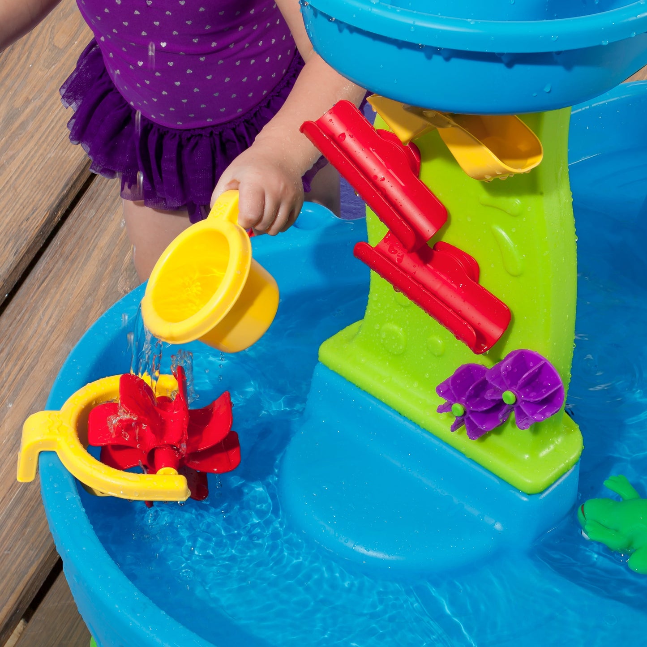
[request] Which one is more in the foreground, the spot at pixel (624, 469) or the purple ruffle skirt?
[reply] Depth-wise, of the spot at pixel (624, 469) and the purple ruffle skirt, the nearer is the spot at pixel (624, 469).
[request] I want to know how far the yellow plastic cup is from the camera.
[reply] From the lens, the yellow plastic cup is about 112.9 centimeters away.
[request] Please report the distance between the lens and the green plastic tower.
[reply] In camera coordinates, the green plastic tower has a depth of 103.6 centimeters.
